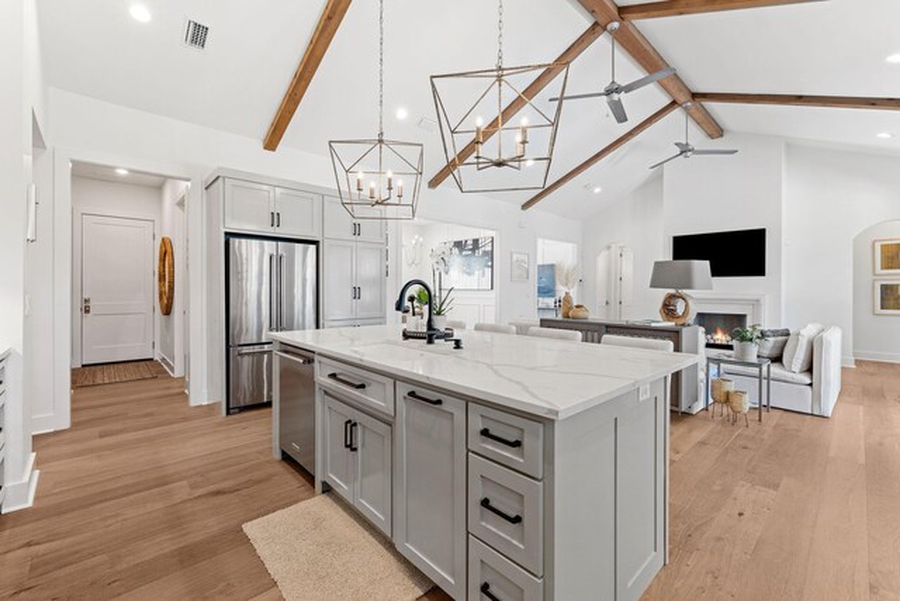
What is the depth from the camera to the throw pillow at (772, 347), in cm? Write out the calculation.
Opposite edges: (759, 341), (788, 341)
Physical size across the view ~ 31.9 cm
Size in pixels = 788 - 759 = 29 px
Focal length ~ 420 px
Distance from the camera = focal length * physical size / size in pixels = 420 * 31.9 / 29 = 462.0 cm
